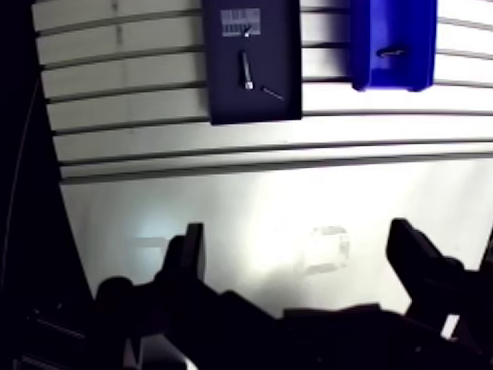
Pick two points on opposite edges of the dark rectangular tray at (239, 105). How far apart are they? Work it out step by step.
Physical size ~ 12.6 cm
Opposite edges: (206, 59), (300, 56)
Apparent size = sqrt((300 - 206)**2 + (59 - 56)**2) = 94 px
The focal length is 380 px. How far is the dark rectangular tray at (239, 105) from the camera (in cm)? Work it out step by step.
Depth = focal length * physical size / apparent size = 380 * 12.6 / 94 = 50.9 cm
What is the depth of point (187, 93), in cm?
51.7
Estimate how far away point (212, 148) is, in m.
0.557
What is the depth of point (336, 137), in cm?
55.7
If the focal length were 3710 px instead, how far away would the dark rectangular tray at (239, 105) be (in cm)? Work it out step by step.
Depth = focal length * physical size / apparent size = 3710 * 12.6 / 94 = 497.3 cm
